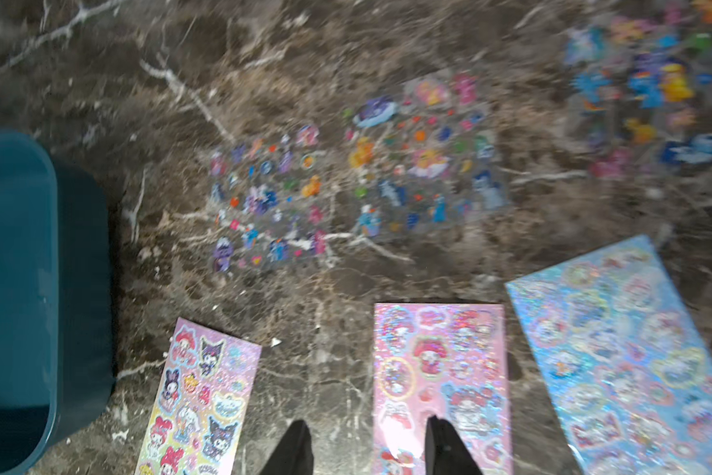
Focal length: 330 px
Up or down from the gripper's aim in the wrist cam: how far to the light-blue cartoon sticker sheet at (659,436) (cm)? Tell me briefly. The light-blue cartoon sticker sheet at (659,436) is 9.0 cm down.
What's the camera depth reading for the light-blue cartoon sticker sheet at (659,436) (cm)? Tell me briefly. Depth: 18.9 cm.
how much to nudge the hand left or right for the light-blue cartoon sticker sheet at (659,436)
Report lengths in cm. Tell me briefly. Approximately 17.0 cm right.
